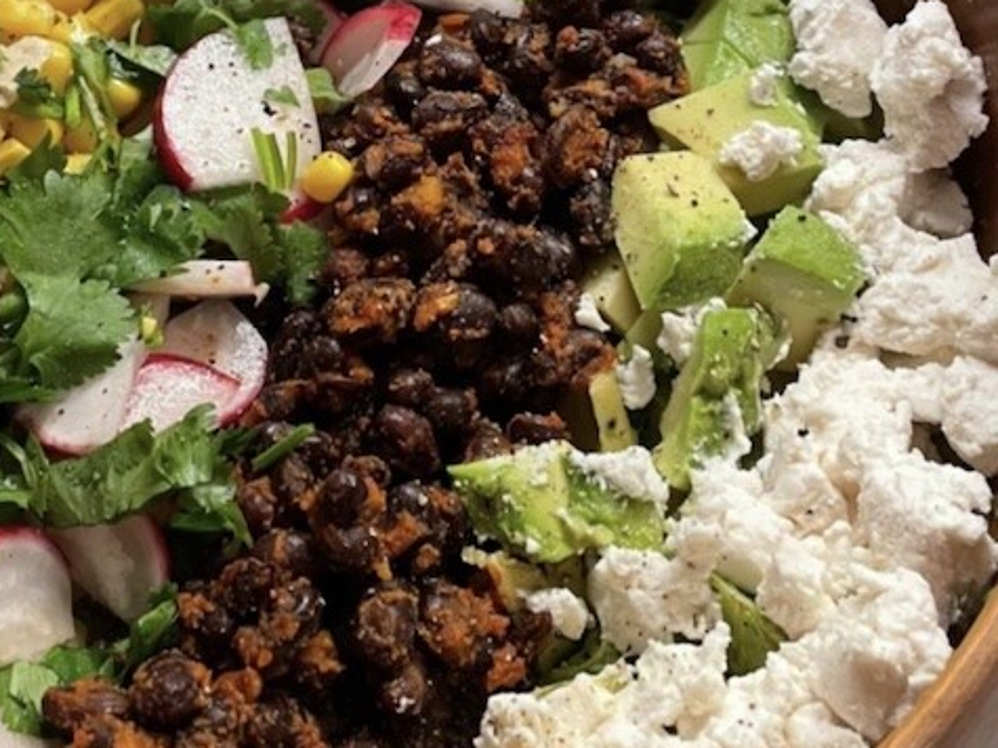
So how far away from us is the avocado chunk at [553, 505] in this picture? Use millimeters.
551
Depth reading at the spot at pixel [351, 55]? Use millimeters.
624
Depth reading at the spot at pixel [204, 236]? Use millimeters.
585
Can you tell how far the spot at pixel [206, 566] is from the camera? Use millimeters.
561
